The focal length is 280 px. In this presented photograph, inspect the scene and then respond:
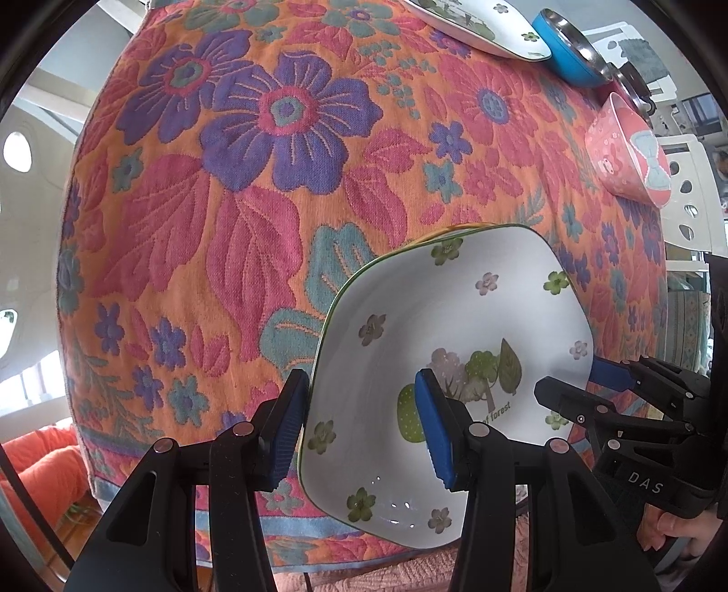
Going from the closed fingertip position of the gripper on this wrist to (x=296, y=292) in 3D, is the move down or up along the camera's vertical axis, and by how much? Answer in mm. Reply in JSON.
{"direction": "up", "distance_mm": 41}

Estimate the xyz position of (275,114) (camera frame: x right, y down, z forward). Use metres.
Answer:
(-0.052, -0.114, 0.135)

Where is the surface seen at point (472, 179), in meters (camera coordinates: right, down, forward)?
(0.074, -0.083, 0.163)

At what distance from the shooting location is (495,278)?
139 millimetres

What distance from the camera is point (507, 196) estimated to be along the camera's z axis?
170mm

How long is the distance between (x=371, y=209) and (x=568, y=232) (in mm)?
174

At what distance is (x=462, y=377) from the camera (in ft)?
0.49

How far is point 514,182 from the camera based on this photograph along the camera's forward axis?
0.17m

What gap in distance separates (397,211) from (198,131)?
13.4 cm

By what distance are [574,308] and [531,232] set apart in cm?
6.1

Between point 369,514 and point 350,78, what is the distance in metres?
0.27

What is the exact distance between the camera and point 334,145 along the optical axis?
0.14 metres

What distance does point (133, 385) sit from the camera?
125mm

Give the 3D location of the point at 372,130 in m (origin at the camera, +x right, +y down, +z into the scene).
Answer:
(0.007, -0.107, 0.149)

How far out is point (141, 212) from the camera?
0.398ft

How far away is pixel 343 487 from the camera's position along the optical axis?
0.12 m

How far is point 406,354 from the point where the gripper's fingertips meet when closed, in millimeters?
26

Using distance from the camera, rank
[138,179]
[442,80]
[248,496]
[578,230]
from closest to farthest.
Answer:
1. [248,496]
2. [138,179]
3. [442,80]
4. [578,230]

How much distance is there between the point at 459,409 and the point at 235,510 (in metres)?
0.08

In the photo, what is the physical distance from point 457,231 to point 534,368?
0.364 feet

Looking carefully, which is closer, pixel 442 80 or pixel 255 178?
pixel 255 178

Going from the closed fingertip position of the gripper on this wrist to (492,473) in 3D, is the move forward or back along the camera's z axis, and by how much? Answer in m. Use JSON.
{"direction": "back", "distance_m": 0.075}

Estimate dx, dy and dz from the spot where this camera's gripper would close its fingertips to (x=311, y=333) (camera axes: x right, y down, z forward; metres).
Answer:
(-0.026, -0.019, 0.016)

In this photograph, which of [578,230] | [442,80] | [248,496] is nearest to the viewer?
[248,496]

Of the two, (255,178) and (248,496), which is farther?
(255,178)

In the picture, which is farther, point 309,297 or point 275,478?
point 309,297

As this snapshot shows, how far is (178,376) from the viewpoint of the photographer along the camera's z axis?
0.13m
